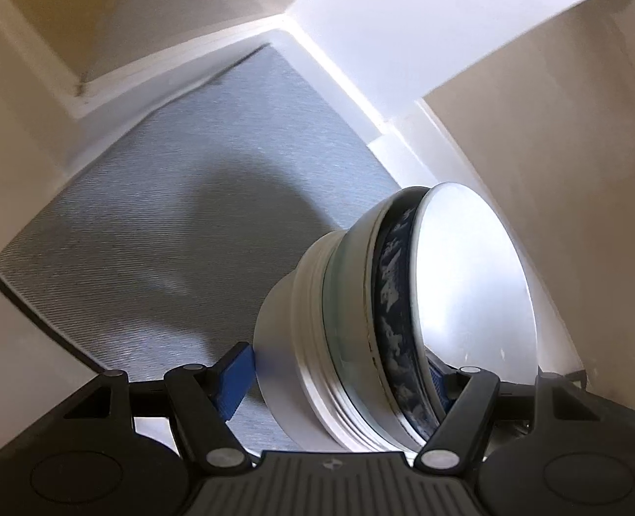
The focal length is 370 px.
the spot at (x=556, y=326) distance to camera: 0.48 m
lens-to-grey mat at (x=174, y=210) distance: 0.16 m
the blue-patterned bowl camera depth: 0.10 m
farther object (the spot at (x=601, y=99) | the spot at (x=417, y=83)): the spot at (x=601, y=99)
